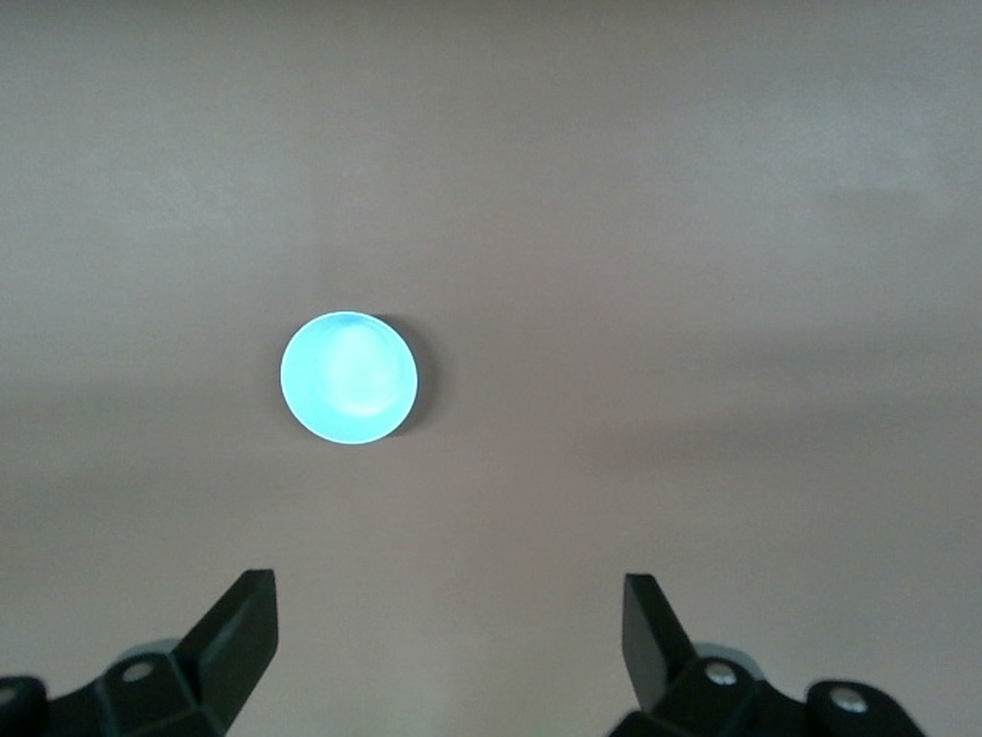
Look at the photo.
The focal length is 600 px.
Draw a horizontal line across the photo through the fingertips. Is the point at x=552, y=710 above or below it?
In the photo, the point at x=552, y=710 is below the fingertips.
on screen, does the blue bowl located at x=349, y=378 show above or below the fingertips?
The blue bowl located at x=349, y=378 appears above the fingertips in the camera image.
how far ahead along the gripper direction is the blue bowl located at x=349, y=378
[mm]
About 403mm.
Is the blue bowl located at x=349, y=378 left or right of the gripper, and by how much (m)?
Looks like 0.123m left.
